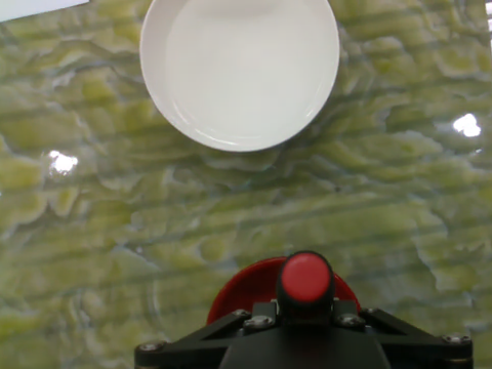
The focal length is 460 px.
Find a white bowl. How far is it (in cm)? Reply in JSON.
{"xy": [241, 55], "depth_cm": 48.5}
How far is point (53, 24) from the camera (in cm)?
50.2
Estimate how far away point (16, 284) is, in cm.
51.8
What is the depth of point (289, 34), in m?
0.48
